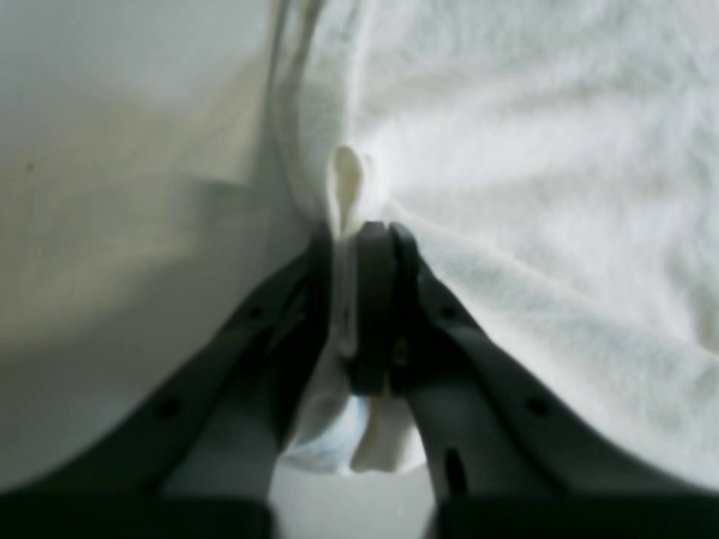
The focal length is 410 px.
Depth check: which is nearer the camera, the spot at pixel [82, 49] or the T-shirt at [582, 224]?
the spot at pixel [82, 49]
